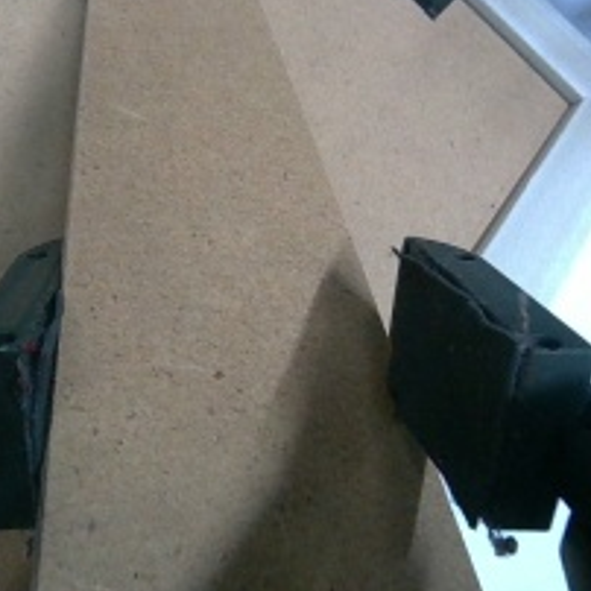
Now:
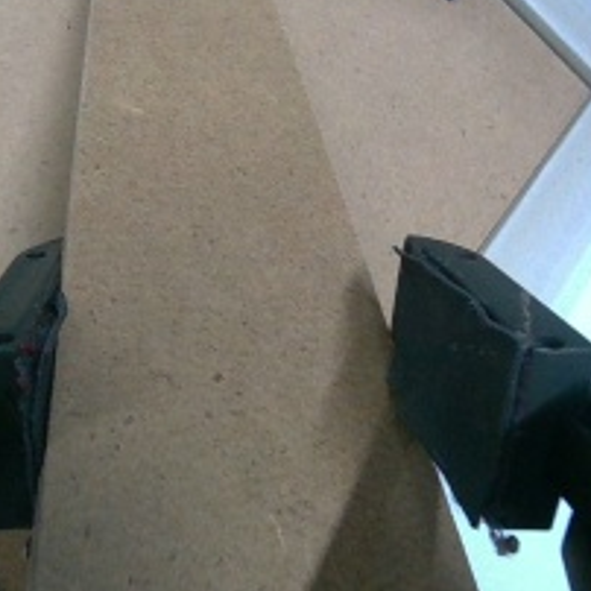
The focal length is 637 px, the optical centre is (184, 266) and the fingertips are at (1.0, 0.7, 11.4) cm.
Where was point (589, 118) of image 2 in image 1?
[571, 132]
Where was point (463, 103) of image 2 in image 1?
[450, 116]
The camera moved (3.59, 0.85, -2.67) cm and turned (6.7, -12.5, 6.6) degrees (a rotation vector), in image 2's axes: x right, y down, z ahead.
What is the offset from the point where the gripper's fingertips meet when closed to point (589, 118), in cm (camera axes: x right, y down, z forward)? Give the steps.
Match in image 1: (571, 132)
Lens distortion: small
With the camera's turn undone = (571, 132) rotated by (-6.7, 12.5, -6.6) degrees = (763, 133)
Shift in x = 763 − 589 = 174 px
Pixels from centre = 763 − 184 = 579 px
Depth = (focal length × move right − pixels from centre × move ahead) / shift = (637 × 3.59 − 579 × (-2.67)) / 174 = (2286.83 − (-1545.93)) / 174 = 3832.76 / 174 = 22.0 cm
Right of the camera ≈ 14.1 cm
Down from the camera ≈ -5.2 cm
Offset = (right, down, depth) − fingertips = (14.1, -5.2, 22.0) − (1.0, 0.7, 11.4) = (13.1, -5.9, 10.6) cm
Between the fingers? no
